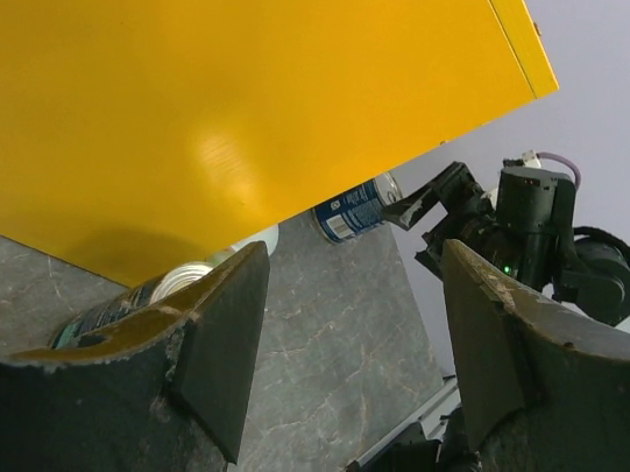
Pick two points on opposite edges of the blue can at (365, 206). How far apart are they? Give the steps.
Real size ≈ 12.9 cm
Endpoints: (321, 228), (399, 190)
Size in the image = √((399 − 321)² + (228 − 190)²) = 87 px
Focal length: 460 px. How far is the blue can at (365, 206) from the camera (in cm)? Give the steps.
Distance from the camera = focal length × real size ÷ size in the image = 460 × 12.9 ÷ 87 = 68.2 cm
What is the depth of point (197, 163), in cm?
25.9
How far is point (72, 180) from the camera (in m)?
0.26
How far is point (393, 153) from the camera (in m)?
0.26
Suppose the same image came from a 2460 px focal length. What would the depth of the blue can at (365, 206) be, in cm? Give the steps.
Distance from the camera = focal length × real size ÷ size in the image = 2460 × 12.9 ÷ 87 = 364.8 cm
